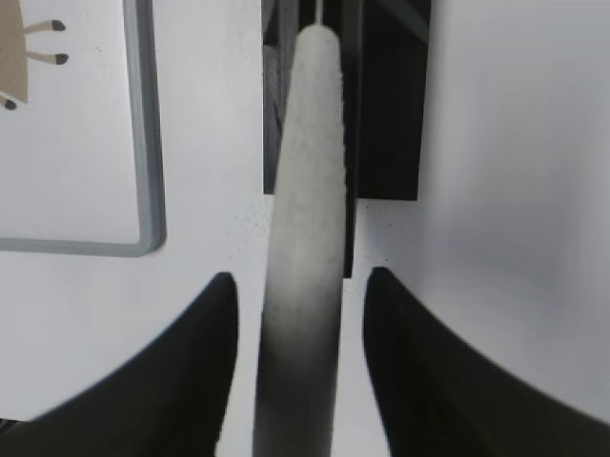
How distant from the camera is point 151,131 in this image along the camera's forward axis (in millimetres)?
247

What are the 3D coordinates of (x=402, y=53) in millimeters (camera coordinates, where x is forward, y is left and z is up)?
(217, -44, 73)

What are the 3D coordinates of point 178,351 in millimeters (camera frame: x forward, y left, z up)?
(82, 22, -24)

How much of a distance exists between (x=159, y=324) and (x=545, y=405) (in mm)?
244

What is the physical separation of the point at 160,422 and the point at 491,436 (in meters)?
0.042

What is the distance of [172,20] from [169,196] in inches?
3.56

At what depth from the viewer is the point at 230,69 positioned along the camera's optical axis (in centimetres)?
23.8

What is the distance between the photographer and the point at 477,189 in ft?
0.772

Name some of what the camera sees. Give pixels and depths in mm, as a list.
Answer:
- black holder (392, 115): 227 mm
- handle (305, 191): 100 mm

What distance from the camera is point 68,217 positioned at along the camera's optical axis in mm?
261

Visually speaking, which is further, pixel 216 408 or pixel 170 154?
pixel 170 154

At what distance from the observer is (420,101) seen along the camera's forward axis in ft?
0.738

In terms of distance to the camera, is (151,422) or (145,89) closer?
(151,422)

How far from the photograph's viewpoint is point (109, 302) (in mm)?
275

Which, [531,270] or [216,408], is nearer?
[216,408]

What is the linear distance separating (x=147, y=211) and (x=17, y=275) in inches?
3.76

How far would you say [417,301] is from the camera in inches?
3.93

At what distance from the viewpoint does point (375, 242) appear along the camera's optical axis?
0.248 meters
